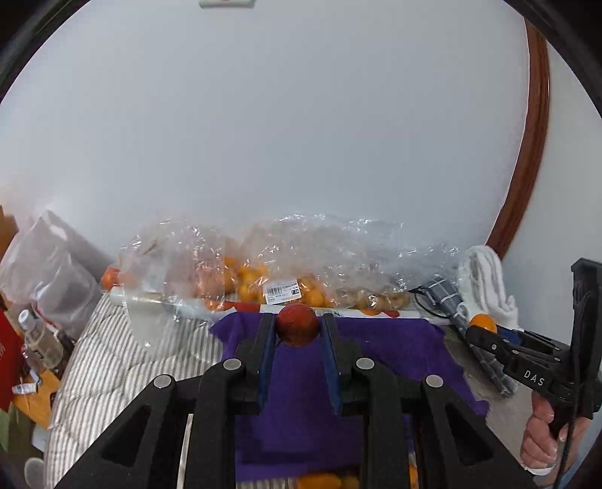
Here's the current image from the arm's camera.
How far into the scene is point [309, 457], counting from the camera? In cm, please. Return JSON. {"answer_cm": 17.9}
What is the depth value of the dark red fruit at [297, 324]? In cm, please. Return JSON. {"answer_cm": 11.5}
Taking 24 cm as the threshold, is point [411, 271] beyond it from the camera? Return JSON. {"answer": true}
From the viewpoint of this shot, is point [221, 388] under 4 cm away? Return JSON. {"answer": false}
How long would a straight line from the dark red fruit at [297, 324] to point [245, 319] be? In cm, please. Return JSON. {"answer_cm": 20.0}
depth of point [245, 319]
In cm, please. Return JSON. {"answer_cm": 29.7}
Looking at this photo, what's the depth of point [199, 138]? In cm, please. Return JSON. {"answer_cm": 30.5}
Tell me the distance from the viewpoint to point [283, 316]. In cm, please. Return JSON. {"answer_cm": 11.8}
